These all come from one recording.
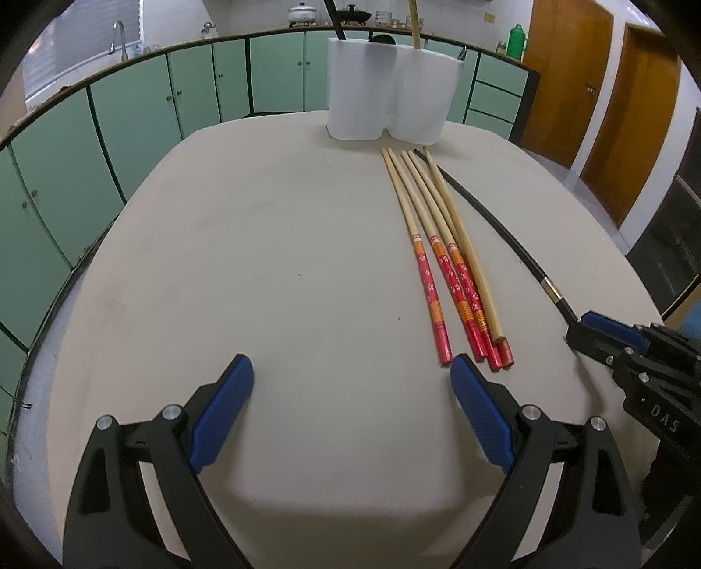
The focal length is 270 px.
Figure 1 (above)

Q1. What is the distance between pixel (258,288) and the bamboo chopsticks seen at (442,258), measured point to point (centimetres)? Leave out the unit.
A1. 11.2

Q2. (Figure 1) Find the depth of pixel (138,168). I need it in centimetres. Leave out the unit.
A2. 92.4

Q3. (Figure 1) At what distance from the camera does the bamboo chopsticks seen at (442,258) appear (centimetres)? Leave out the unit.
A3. 16.1

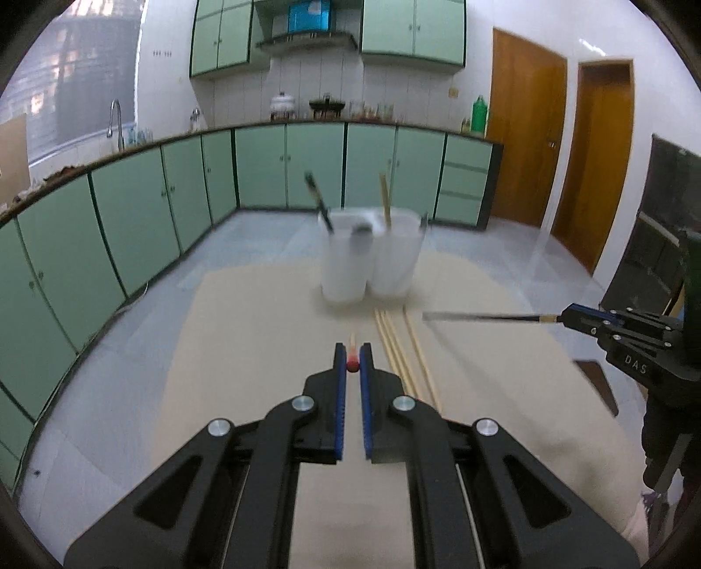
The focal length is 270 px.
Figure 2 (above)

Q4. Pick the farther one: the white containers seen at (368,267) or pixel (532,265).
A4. pixel (532,265)

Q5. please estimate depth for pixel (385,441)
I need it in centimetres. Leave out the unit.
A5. 7.0

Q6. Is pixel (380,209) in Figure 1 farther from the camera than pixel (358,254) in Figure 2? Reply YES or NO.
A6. NO

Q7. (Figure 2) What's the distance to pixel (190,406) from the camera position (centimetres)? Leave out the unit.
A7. 24.1

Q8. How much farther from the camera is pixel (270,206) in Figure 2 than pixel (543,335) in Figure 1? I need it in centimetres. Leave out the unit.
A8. 202.8

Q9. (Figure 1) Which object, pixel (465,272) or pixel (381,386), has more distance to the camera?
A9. pixel (465,272)

